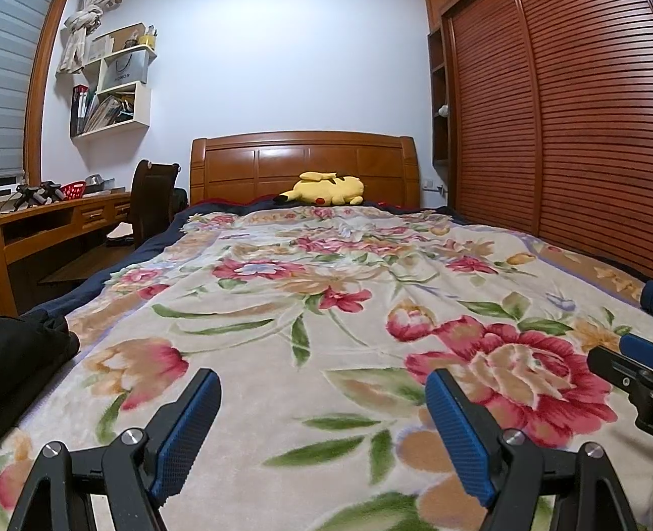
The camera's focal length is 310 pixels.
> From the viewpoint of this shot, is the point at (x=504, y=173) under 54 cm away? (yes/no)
no
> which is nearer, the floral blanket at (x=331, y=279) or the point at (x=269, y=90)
Pretty sure it's the floral blanket at (x=331, y=279).
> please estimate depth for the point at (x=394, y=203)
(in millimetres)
Looks like 1940 mm.
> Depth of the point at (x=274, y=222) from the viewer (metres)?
Close to 1.474 m.
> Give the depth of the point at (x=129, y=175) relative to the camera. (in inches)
About 70.3 in.
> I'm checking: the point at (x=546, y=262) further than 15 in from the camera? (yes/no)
yes
